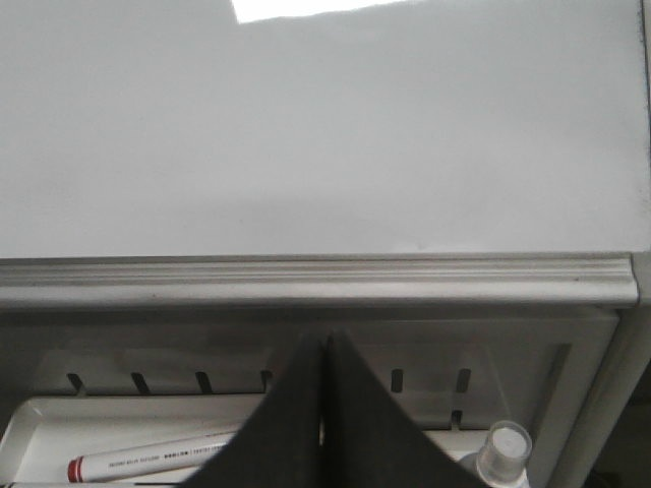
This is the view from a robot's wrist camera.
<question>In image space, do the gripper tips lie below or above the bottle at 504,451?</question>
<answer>Above</answer>
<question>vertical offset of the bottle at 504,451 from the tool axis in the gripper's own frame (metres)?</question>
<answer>0.105 m down</answer>
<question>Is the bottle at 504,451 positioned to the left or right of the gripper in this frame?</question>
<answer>Right</answer>
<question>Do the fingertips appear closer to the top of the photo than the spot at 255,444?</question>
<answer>Yes</answer>
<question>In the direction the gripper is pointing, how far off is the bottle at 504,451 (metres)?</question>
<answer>0.082 m</answer>
